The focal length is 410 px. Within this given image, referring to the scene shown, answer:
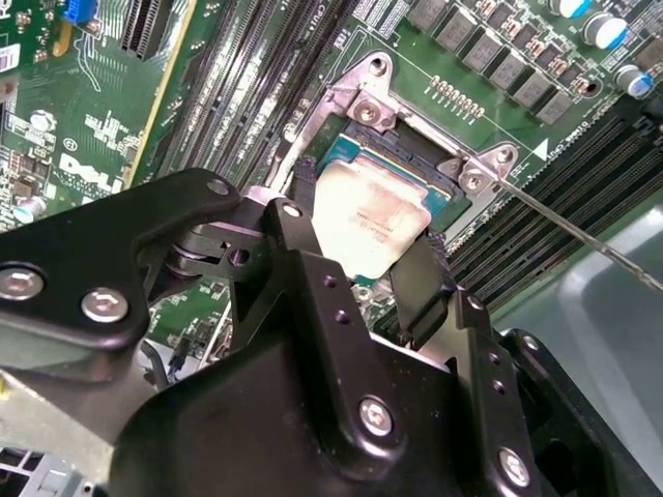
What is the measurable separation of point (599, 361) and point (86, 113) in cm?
20.9

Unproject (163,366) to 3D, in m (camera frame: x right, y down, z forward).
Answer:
(-0.087, 0.063, 0.214)

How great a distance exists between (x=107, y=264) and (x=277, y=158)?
3.69 inches

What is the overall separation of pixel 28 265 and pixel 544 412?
0.356ft

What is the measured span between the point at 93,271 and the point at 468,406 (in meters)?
0.070

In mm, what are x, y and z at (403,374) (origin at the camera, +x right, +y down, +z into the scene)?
(15, 26, 83)

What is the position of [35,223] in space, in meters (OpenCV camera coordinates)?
(-0.049, -0.004, 0.068)

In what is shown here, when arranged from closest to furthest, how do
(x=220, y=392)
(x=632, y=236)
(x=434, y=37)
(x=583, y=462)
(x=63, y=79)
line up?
(x=220, y=392), (x=583, y=462), (x=434, y=37), (x=63, y=79), (x=632, y=236)

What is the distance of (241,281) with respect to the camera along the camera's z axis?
109 millimetres

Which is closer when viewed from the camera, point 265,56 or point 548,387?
point 548,387

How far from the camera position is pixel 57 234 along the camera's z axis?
6.8 cm

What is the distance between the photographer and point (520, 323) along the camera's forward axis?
189 millimetres

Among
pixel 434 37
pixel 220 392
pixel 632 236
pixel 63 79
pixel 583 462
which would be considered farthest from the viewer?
pixel 632 236

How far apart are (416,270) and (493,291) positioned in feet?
0.209

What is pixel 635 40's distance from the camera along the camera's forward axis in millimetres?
122

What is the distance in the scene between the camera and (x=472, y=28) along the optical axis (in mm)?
117

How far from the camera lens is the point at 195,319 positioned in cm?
21.7

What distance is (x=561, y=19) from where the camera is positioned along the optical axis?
0.119m

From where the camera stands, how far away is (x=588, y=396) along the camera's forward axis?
5.79 inches

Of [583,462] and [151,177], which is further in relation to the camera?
[151,177]

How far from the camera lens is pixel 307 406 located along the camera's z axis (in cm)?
6.6

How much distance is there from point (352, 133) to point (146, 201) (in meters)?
0.078
